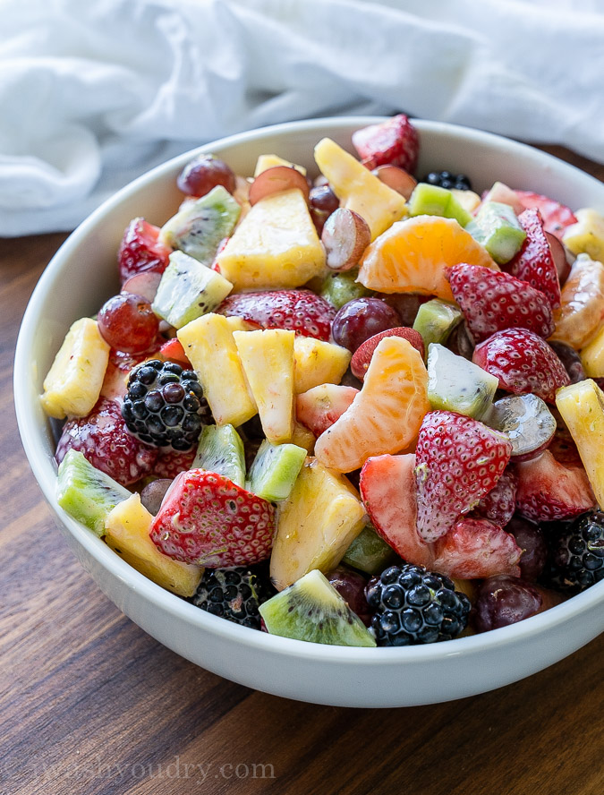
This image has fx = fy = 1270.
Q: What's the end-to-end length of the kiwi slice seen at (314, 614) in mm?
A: Approx. 29 millimetres.
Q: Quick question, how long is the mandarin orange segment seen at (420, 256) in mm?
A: Approx. 36 millimetres.
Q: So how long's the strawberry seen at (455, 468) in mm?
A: Approx. 33 millimetres.
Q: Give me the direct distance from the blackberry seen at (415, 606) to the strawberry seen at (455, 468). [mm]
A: Approx. 37 millimetres.
